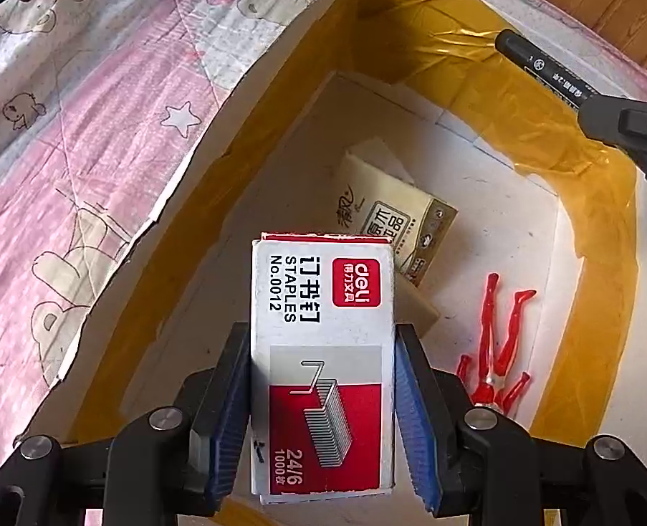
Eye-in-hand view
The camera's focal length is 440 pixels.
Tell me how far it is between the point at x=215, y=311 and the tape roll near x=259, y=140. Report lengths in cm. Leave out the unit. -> not found
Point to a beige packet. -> x=398, y=216
